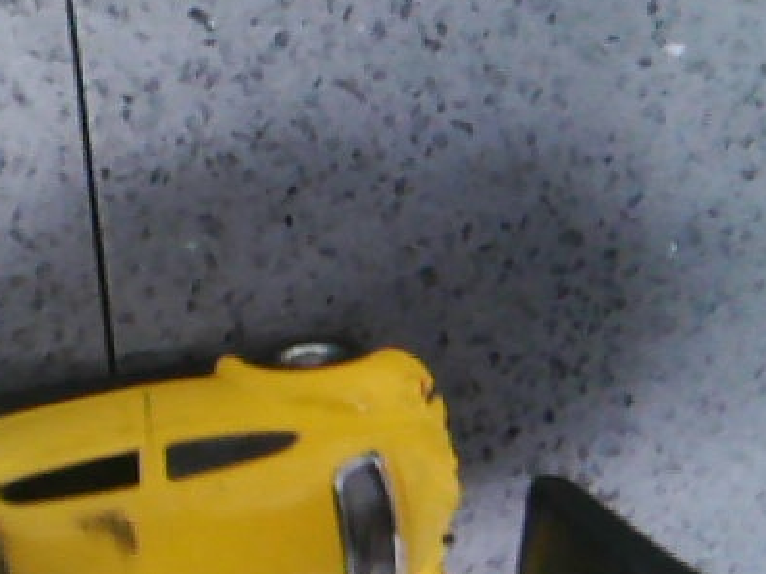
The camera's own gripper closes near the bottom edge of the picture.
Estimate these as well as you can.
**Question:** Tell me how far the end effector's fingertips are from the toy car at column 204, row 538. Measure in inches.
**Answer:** 0.4 inches.

